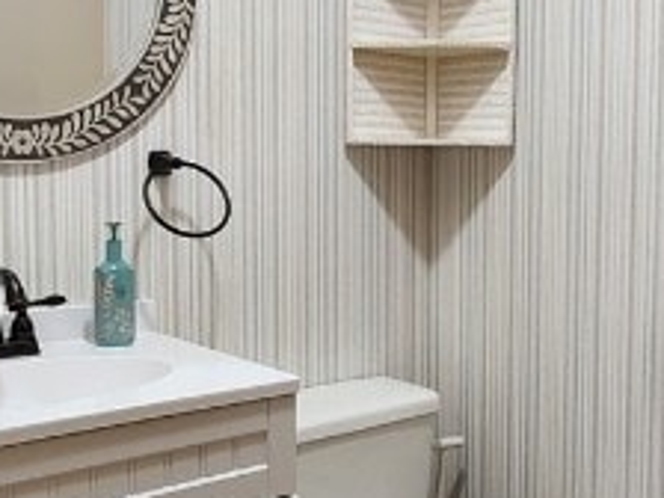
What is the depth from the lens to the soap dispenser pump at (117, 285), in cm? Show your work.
Opposite edges: (115, 222), (115, 348)
Actual size across the view ~ 21.8 cm
Size in pixels = 348 - 222 = 126 px
Focal length ~ 1020 px
Distance from the camera = focal length * actual size / size in pixels = 1020 * 21.8 / 126 = 176.5 cm
